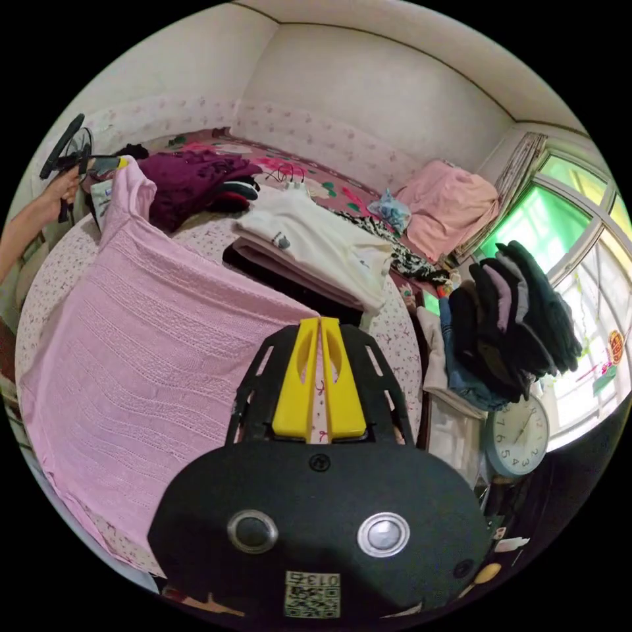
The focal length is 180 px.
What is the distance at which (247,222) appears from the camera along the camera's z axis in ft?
1.069

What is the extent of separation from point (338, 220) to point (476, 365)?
52.1cm

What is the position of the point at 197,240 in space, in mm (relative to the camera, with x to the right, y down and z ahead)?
(-327, -220, 417)

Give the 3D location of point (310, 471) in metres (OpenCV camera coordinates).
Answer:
(-0.002, 0.043, 0.043)

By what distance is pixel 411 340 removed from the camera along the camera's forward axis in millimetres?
520

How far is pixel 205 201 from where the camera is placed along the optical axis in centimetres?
42.1

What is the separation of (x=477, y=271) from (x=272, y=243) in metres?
0.578

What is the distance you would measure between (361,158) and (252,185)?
6.515 ft

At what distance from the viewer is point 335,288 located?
37.0 cm

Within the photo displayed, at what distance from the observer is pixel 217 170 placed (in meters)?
0.393

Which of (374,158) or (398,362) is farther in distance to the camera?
(374,158)

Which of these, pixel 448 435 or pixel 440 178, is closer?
pixel 448 435

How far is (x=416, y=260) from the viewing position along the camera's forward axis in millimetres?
1009

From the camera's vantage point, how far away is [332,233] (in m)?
0.406

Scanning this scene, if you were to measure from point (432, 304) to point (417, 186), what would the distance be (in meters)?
1.659

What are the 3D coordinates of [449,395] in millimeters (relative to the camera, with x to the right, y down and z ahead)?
(345, 192, 381)

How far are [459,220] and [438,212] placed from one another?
0.660 ft

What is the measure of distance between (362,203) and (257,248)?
1398mm

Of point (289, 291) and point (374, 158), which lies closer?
point (289, 291)

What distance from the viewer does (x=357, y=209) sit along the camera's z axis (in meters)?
1.190

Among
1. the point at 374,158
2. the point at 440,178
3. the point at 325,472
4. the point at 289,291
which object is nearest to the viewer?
the point at 325,472

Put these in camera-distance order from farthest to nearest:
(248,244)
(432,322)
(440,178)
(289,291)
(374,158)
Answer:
(374,158), (440,178), (432,322), (289,291), (248,244)

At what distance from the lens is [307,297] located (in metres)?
0.411
